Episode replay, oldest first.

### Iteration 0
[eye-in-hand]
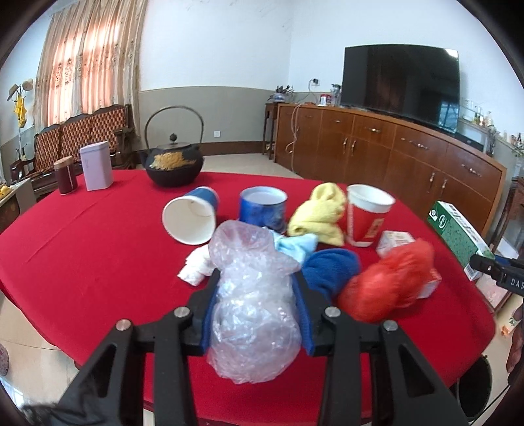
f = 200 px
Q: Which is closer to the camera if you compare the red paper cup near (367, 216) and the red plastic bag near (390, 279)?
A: red plastic bag
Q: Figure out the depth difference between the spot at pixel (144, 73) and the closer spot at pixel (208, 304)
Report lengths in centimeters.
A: 157.1

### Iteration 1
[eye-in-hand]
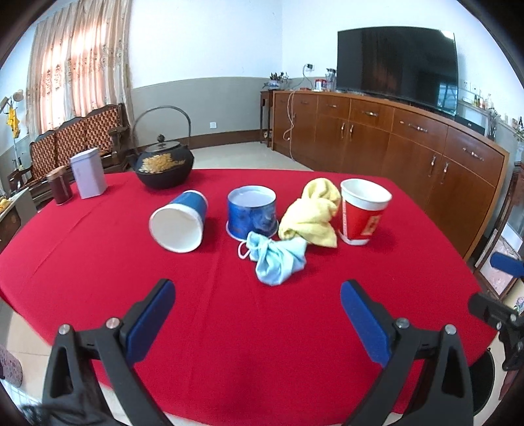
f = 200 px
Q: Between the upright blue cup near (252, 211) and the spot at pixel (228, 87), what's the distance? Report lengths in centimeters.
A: 261.1
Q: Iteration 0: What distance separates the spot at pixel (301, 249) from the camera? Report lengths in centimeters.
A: 22.4
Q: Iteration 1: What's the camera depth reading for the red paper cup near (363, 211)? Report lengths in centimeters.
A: 23.4

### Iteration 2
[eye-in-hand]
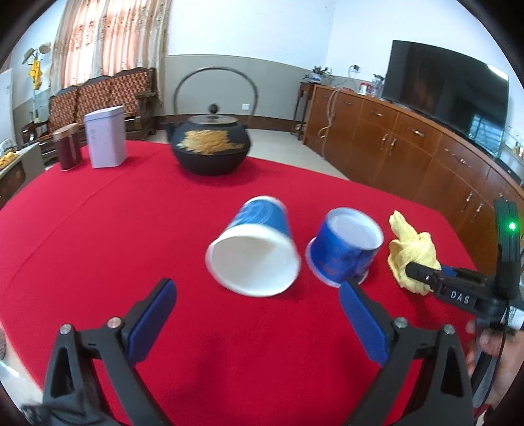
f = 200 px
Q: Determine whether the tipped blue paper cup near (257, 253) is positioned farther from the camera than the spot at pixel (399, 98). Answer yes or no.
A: no
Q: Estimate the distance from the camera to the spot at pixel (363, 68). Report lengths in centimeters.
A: 147.6
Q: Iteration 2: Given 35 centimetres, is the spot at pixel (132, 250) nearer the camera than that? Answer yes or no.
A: yes
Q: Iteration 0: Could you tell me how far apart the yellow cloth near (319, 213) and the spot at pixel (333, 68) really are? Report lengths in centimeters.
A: 236.9
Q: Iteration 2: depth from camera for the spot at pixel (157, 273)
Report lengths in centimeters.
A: 17.5
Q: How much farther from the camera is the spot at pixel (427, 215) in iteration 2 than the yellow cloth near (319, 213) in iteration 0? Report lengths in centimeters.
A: 10.3
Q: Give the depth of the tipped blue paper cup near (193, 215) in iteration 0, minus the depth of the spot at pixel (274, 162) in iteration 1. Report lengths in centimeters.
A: -174.0
